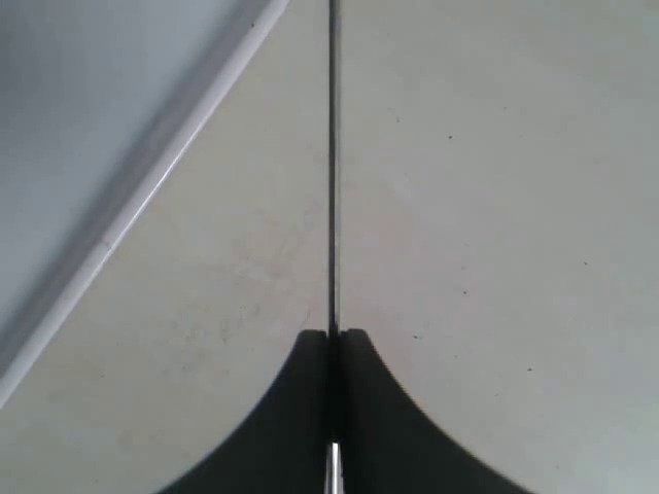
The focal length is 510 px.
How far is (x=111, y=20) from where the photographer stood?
0.207 m

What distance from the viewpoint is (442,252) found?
0.704 ft

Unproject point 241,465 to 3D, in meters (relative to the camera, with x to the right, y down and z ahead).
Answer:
(-0.011, 0.031, 0.066)

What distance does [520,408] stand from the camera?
0.708 feet

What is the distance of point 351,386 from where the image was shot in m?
0.090

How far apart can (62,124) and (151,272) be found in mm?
69

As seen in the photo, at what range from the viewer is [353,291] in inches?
8.38

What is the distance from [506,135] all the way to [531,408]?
0.380 ft

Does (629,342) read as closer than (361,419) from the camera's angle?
No

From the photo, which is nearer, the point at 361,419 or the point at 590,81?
the point at 361,419

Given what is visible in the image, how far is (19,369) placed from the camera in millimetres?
199

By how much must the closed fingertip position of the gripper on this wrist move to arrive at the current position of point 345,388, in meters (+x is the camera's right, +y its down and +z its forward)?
(0.002, -0.005, -0.029)

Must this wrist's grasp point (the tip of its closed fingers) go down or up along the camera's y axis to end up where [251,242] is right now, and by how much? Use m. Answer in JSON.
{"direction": "up", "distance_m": 0.027}

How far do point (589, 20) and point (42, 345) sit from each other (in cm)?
26.1

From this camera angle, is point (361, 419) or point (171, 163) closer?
point (361, 419)

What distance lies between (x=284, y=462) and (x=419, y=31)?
191 mm

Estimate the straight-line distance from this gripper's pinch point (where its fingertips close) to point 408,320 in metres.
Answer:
0.099

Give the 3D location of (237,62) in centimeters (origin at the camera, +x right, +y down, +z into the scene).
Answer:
(-3.6, -6.6, 20.3)

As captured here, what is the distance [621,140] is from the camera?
8.60 inches

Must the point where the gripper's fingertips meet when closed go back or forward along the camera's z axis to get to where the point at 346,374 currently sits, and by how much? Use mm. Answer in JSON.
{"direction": "back", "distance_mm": 26}

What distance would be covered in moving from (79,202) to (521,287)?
0.186 metres

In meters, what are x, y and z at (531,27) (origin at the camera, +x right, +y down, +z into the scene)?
(0.087, -0.085, 0.217)

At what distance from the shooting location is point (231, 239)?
21.0 cm

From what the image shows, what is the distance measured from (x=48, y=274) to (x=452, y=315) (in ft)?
0.545

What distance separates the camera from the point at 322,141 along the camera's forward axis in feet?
0.696
